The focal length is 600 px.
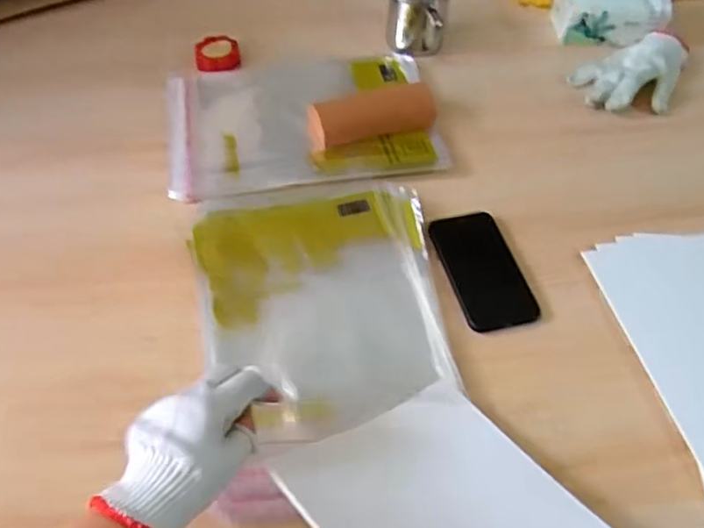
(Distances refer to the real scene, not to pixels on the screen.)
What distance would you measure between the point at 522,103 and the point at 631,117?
0.445ft

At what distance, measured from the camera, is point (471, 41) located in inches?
36.34

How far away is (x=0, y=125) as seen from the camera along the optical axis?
88.5 centimetres

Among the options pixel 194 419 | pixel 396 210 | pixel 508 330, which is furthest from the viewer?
pixel 396 210

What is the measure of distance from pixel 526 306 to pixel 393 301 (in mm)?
136

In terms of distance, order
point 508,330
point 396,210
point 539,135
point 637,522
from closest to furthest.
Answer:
point 637,522
point 508,330
point 396,210
point 539,135

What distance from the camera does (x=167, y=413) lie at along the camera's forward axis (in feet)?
1.404

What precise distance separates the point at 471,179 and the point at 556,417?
0.299m

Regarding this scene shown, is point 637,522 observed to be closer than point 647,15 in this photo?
Yes

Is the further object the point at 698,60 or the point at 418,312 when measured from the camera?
the point at 698,60

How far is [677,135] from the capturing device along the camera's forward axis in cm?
77.1

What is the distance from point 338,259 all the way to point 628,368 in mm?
304

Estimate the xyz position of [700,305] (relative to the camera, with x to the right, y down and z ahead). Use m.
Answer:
(0.395, 0.047, 0.706)

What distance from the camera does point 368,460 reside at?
20.55 inches

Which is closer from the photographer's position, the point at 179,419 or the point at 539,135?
the point at 179,419

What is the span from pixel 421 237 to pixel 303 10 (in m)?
0.477

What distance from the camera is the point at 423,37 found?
2.794 ft

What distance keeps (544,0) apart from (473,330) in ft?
1.978

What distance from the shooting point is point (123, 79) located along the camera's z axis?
37.46 inches

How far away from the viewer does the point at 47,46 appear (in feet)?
3.093

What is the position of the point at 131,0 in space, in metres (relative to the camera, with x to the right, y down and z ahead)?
(-0.359, -0.430, 0.971)

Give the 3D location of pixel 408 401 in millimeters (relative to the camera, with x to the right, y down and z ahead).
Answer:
(51, 123, 544)

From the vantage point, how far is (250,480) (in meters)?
0.500
